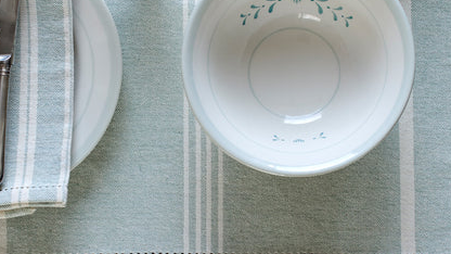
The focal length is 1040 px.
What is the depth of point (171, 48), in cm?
84.4
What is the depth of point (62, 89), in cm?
80.5
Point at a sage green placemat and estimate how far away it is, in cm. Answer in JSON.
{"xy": [156, 127], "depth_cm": 83.9}
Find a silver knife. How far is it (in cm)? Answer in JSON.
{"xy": [7, 48], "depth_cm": 80.4}
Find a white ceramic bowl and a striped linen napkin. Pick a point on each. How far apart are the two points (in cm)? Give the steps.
White ceramic bowl: pixel (297, 60), depth: about 81.2 cm
Striped linen napkin: pixel (25, 83), depth: about 80.8 cm
Gap in the image plane: about 21.3 cm
Depth gap = 81.2 - 80.8 = 0.4 cm
Straight-line distance = sqrt(gap in the image plane^2 + depth gap^2) = sqrt(21.3^2 + 0.4^2) = 21.3 cm
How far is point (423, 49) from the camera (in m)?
0.843
